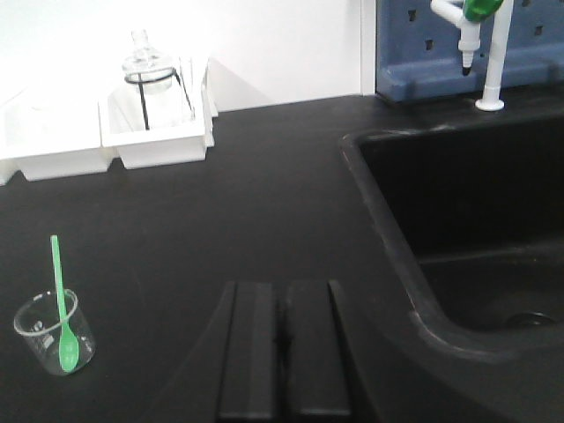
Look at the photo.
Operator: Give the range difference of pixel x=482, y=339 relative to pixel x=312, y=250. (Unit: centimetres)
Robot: Around -11.6 centimeters.
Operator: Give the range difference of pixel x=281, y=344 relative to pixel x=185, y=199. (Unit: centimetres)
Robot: Around -49.4 centimeters.
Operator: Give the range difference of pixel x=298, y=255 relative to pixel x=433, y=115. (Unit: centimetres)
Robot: Around -26.7 centimeters.
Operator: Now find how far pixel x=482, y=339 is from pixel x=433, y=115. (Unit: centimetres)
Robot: Around 46.9 centimeters.
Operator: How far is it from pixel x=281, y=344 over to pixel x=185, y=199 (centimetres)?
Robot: Around 51.1 centimeters.
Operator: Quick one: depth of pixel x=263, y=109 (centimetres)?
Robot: Around 83.3 centimeters.
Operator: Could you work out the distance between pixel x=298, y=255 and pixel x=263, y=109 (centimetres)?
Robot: Around 42.4 centimeters.
